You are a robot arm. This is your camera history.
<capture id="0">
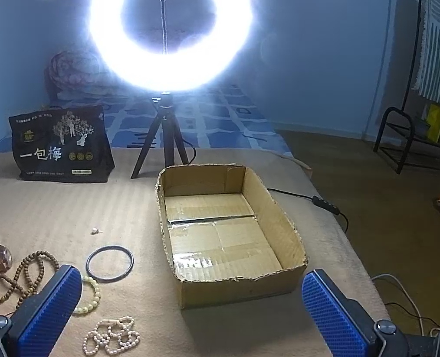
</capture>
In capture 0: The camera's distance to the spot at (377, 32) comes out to 1.574 metres.
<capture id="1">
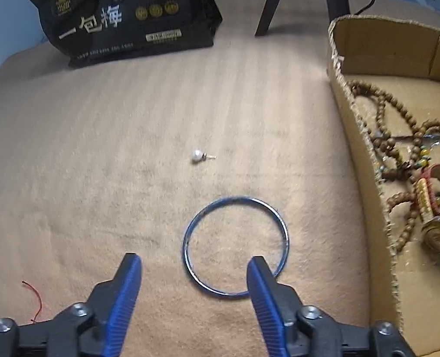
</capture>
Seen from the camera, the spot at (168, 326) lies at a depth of 0.154 metres.
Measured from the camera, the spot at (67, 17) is 0.273 metres away.
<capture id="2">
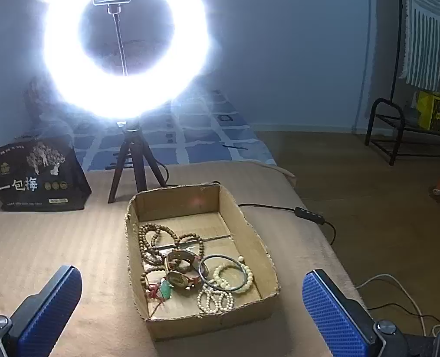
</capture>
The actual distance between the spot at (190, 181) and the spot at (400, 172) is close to 1.539 metres.
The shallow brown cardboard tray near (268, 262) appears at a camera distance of 0.339 metres.
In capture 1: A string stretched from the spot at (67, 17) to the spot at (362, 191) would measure 0.395 metres.
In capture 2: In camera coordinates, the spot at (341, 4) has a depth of 1.494 metres.
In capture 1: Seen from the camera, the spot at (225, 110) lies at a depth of 0.234 metres.
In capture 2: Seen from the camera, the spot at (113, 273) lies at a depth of 0.372 metres.
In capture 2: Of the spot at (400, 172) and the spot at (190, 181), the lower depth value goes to the spot at (190, 181).
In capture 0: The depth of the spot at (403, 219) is 1.118 metres.
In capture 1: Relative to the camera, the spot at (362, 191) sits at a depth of 0.165 metres.
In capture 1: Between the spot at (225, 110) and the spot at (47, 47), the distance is 0.453 metres.
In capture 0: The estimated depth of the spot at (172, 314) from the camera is 0.297 metres.
